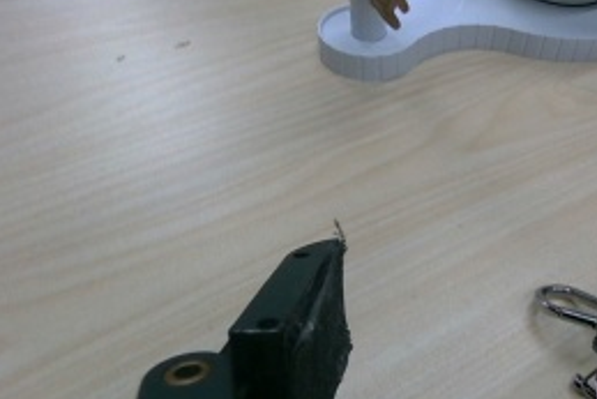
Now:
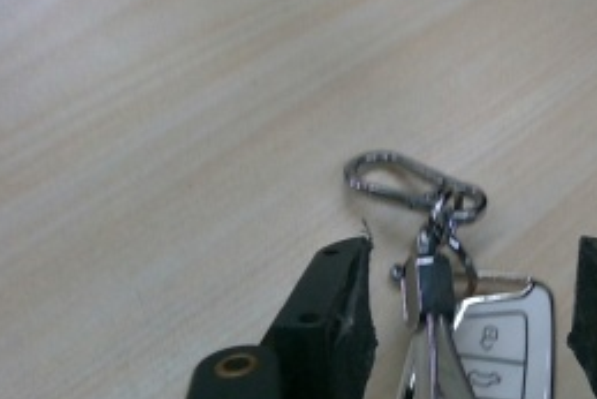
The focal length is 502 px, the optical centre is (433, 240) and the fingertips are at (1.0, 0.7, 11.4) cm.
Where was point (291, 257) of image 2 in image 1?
[491, 359]
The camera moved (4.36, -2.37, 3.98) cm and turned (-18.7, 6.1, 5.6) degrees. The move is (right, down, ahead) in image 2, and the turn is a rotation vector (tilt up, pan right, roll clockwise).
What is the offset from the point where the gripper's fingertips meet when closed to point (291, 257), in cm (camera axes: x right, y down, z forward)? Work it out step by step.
In image 1: (491, 359)
Lens distortion: small
Corrected for the turn = (491, 359) rotated by (18.7, -6.1, -5.6) degrees = (439, 189)
Parallax in x = 439 - 291 = 148 px
Pixels from centre = 439 - 433 = 6 px
Depth = (focal length * move right - pixels from centre * move ahead) / parallax = (502 * 4.36 - 6 * 3.98) / 148 = (2188.72 - 23.88) / 148 = 2164.84 / 148 = 14.6 cm
Right of the camera = (x - centre x) * depth / focal length = (291 - 433) * 14.6 / 502 = -4.1 cm
Down from the camera = (y - centre y) * depth / focal length = (257 - 240) * 14.6 / 502 = 0.5 cm
Offset = (right, down, depth) - fingertips = (-4.1, 0.5, 14.6) - (1.0, 0.7, 11.4) = (-5.1, -0.2, 3.2) cm
Between the fingers? no
